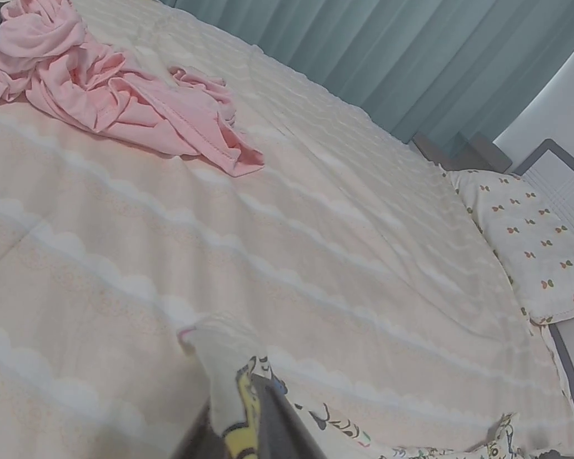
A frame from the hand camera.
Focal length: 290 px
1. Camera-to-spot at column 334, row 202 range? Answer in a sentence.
From the lens, the spot at column 334, row 202 is about 15.0 inches away.
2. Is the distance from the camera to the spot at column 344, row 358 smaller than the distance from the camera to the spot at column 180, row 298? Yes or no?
No
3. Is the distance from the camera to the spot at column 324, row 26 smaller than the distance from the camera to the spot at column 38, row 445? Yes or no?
No
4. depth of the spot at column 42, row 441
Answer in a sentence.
The distance from the camera to the spot at column 42, row 441 comes out to 3.4 inches.
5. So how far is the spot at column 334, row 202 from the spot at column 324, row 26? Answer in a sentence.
Between the spot at column 334, row 202 and the spot at column 324, row 26, the distance is 41.7 inches.
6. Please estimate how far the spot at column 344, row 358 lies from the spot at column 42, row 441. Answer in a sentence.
The vector from the spot at column 344, row 358 to the spot at column 42, row 441 has a length of 8.3 inches.
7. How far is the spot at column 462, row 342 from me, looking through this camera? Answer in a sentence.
The range from the camera to the spot at column 462, row 342 is 13.9 inches.
